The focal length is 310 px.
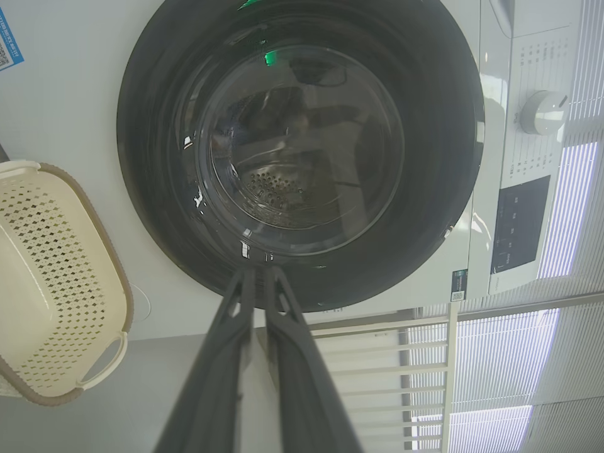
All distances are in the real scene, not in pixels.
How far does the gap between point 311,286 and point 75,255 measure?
1.253 ft

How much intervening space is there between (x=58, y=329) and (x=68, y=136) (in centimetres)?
30.9

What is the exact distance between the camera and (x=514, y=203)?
47.1 centimetres

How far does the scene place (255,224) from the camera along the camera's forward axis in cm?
49.3

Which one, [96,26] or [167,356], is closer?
[96,26]

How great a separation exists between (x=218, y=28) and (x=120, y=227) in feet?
1.10

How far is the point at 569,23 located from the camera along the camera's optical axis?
36.9 centimetres

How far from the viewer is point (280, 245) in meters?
0.51

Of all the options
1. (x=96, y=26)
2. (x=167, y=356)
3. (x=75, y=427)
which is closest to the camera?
(x=96, y=26)

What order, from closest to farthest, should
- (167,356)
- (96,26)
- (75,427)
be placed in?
(96,26) < (75,427) < (167,356)

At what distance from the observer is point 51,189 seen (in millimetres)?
396

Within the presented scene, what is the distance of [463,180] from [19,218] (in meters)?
0.63

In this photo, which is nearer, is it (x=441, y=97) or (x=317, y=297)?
(x=441, y=97)

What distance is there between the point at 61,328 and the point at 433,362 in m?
1.78

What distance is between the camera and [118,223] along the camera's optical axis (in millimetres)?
465

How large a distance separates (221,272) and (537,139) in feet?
1.57

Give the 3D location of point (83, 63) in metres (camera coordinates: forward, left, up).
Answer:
(0.357, 0.283, 0.213)

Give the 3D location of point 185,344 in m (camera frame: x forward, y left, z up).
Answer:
(0.897, 0.350, -0.358)

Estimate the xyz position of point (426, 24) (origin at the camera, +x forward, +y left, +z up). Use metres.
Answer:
(0.331, -0.133, 0.216)

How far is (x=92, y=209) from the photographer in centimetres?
43.6

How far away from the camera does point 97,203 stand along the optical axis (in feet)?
1.47

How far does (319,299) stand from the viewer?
1.627ft

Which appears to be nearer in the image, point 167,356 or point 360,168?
point 360,168
